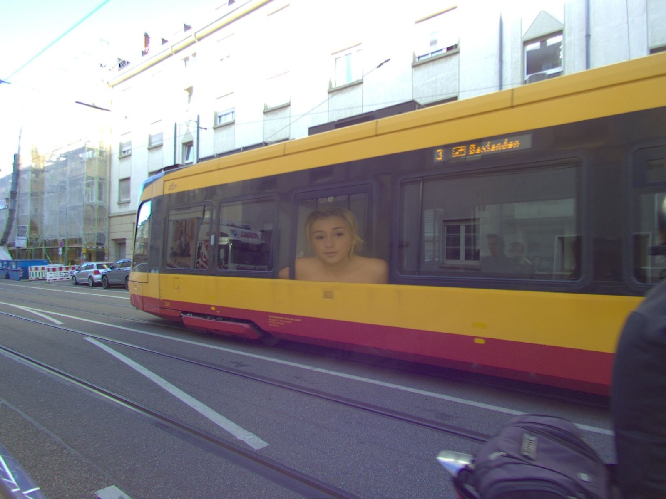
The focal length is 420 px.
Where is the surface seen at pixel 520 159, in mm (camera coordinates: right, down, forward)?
(1910, -885, 4251)

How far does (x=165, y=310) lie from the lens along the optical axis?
8.42 metres

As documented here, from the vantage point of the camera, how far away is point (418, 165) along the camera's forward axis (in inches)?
199

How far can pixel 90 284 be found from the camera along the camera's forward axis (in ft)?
79.0

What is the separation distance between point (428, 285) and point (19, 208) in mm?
52105

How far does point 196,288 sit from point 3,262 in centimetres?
3987

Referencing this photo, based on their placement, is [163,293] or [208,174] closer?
[208,174]

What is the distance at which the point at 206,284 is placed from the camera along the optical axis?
741 centimetres

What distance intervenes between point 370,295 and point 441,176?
1653 millimetres

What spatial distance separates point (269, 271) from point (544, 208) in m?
3.89

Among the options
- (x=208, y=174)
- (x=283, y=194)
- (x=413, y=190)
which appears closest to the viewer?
(x=413, y=190)

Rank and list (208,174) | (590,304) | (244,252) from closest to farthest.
(590,304) < (244,252) < (208,174)

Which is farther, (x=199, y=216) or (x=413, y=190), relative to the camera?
(x=199, y=216)

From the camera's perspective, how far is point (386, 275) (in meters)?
5.16

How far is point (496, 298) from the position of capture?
4321 mm

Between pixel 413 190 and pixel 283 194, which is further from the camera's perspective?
pixel 283 194

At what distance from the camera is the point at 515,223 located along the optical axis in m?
4.29

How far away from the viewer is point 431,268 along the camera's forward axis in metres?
4.75

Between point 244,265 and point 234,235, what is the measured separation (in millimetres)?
531

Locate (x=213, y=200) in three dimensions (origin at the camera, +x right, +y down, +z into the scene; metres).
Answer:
(-2.15, -0.85, 7.42)

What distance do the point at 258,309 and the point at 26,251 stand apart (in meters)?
42.4

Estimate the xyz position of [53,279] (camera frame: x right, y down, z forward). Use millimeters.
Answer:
(-20974, 2158, 30804)

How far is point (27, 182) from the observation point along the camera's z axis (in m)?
36.9
